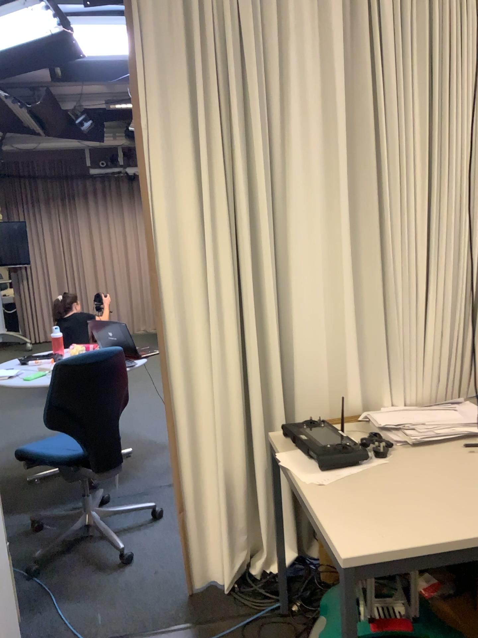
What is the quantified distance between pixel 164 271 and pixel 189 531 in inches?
42.0

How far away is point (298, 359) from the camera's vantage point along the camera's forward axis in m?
2.17

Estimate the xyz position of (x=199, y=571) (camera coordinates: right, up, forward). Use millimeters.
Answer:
(-171, -1063, 2242)

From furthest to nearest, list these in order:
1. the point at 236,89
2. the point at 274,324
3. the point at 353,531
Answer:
1. the point at 274,324
2. the point at 236,89
3. the point at 353,531

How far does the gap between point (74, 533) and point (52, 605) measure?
0.53m

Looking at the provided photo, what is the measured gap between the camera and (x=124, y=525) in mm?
2762

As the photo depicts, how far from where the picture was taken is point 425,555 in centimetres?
132

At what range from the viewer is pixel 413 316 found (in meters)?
2.20

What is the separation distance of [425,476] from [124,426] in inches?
120

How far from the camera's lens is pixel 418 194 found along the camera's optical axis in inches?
83.2

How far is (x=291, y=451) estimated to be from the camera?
70.2 inches

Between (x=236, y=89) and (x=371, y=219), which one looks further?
(x=371, y=219)

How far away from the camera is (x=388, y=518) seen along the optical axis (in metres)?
1.35

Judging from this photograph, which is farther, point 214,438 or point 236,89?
point 214,438

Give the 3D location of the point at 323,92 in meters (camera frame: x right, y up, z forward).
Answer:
(0.32, 0.86, 2.04)

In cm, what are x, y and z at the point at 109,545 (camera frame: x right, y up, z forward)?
(-61, -107, 251)

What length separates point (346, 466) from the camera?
1.65 meters

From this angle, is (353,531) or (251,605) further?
(251,605)

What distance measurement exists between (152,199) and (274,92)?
2.01 feet

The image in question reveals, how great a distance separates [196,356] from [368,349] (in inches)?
28.6

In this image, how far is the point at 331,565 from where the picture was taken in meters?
1.67

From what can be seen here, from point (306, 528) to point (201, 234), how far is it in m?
1.29

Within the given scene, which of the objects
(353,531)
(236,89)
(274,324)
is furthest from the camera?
(274,324)
